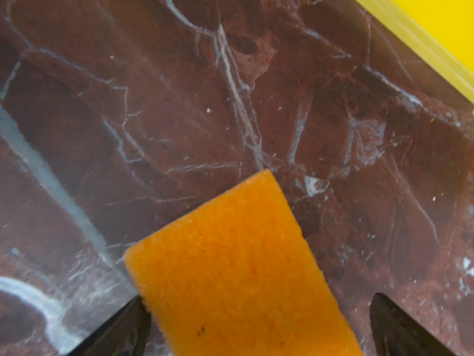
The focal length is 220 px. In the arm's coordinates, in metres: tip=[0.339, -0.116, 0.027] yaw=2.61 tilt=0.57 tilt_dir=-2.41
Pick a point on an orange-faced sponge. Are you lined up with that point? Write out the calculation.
Orange-faced sponge: at (226, 274)
Where the gripper would land: (257, 309)
Gap right in the picture ~ -0.013 m
Gap up in the picture ~ 0.014 m
Picture right, in the arm's axes = (cos(yaw), sin(yaw)) = (cos(2.61), sin(2.61)) = (-0.862, 0.507)
Picture up, in the arm's axes = (-sin(yaw), cos(yaw)) = (-0.507, -0.862)
Move = gap right * picture right + gap up * picture up = -0.013 * (-0.862, 0.507) + 0.014 * (-0.507, -0.862) = (0.004, -0.019) m
Goal = tip + move = (0.339, -0.116) + (0.004, -0.019) = (0.343, -0.135) m
Distance to move = sqrt(0.004**2 + (-0.019)**2) = 0.019 m
Lined up (within 0.02 m)? 0.019 < 0.02, so yes
